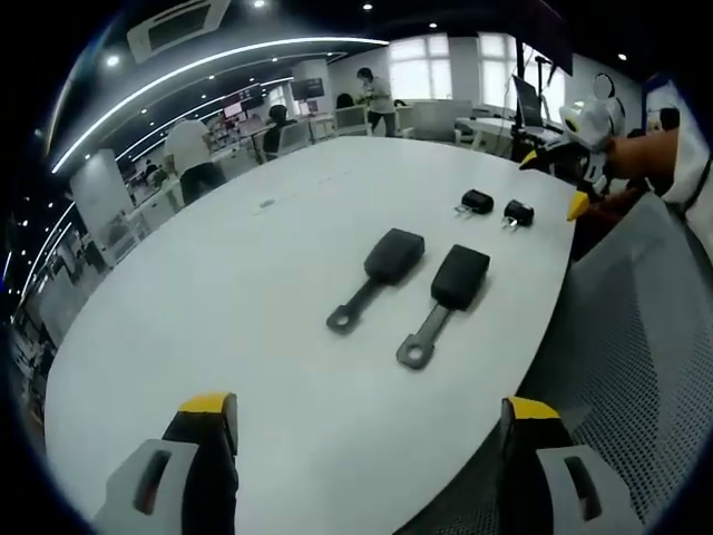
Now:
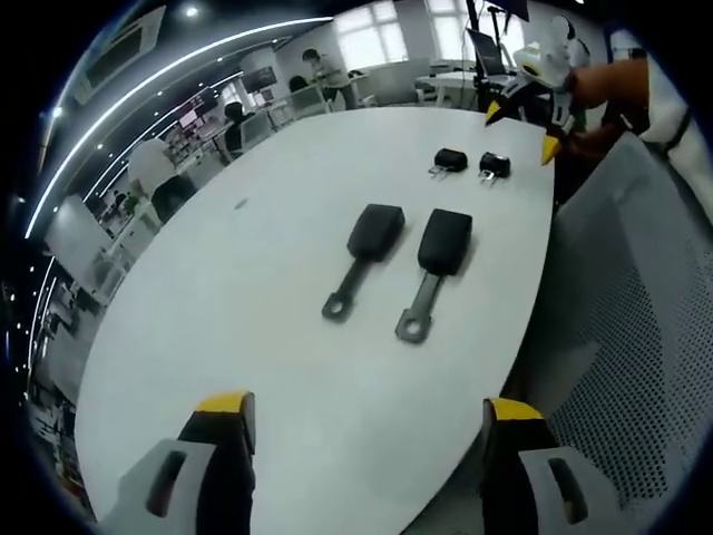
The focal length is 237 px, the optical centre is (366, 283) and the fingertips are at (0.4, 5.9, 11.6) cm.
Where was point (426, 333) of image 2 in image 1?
[427, 361]
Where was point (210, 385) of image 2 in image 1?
[198, 377]
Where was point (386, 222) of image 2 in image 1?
[406, 248]
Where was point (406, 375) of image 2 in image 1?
[401, 399]
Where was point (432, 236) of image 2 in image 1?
[448, 270]
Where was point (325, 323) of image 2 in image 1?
[328, 335]
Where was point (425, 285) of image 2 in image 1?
[433, 315]
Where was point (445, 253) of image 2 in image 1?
[458, 288]
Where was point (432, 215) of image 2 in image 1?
[452, 250]
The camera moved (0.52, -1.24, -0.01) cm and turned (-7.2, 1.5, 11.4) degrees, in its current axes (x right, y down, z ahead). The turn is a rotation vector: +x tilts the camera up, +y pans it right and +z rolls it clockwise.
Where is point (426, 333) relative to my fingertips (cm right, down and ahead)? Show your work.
In image 1: (427, 361)
Lens distortion: too large to triangulate
Depth ≈ 21.4 cm
Right of the camera ≈ 5.5 cm
Down from the camera ≈ 4.7 cm
From the fingertips = (right, down, depth) - fingertips = (5.5, 4.7, 21.4) - (0.4, 5.9, 11.6) = (5.1, -1.2, 9.8) cm
Between the fingers? no
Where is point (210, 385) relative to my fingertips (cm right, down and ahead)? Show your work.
In image 1: (198, 377)
Lens distortion: too large to triangulate
Depth ≈ 22.3 cm
Right of the camera ≈ -19.1 cm
Down from the camera ≈ 12.4 cm
From the fingertips = (right, down, depth) - fingertips = (-19.1, 12.4, 22.3) - (0.4, 5.9, 11.6) = (-19.5, 6.5, 10.7) cm
Between the fingers? no
